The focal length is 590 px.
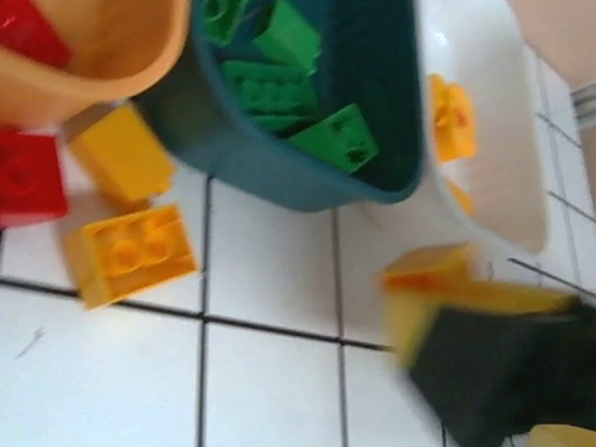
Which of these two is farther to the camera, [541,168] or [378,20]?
[541,168]

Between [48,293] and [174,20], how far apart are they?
11.6cm

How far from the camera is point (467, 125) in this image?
18.35 inches

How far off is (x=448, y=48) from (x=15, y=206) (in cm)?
42.9

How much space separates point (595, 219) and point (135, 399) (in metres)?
0.673

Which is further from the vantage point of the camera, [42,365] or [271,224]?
[271,224]

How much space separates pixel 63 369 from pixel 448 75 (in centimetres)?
42.6

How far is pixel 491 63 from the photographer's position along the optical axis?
0.522 meters

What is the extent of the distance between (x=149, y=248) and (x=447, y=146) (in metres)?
0.270

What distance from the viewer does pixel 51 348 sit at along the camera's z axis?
0.721ft

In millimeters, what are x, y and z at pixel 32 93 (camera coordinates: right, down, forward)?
(-87, -42, 187)

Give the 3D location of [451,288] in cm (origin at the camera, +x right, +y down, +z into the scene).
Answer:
(7.0, 3.0, 27.7)

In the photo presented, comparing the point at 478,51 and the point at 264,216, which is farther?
the point at 478,51

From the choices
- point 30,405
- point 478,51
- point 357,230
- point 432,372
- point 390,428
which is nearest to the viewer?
point 30,405

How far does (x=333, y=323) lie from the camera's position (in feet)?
1.132

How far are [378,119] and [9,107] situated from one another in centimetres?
22.5

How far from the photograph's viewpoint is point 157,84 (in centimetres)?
25.6

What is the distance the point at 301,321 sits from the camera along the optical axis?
0.326m

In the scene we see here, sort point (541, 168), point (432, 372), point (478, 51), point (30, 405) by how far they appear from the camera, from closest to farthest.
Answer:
point (30, 405) < point (432, 372) < point (541, 168) < point (478, 51)

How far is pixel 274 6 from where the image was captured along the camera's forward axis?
356 mm

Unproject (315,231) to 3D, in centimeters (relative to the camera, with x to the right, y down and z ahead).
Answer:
(1.0, 0.5, 35.4)

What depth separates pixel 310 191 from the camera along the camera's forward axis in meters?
0.288

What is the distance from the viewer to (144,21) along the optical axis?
23.9 centimetres
